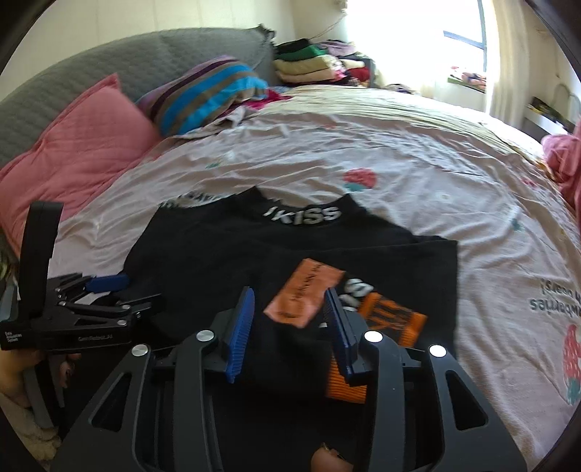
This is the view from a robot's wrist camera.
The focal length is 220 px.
> How far is the spot at <175, 154> from the spot at <278, 106> in cm? Leave out the unit.
54.7
> Relative to the camera, is the spot at <249, 104> farther off than the spot at <427, 247>? (yes/no)
Yes
> Measure the straight-line distance from the spot at <437, 274> to the spot at <394, 136>. Give it in cm. Leave out the unit.
41.5
> Let me know the depth of the spot at <175, 154>. Give it in cm. Leave out the unit.
51.9
> what is distance of the spot at <278, 106> to the camera
Give it in cm. Leave out the unit.
84.9
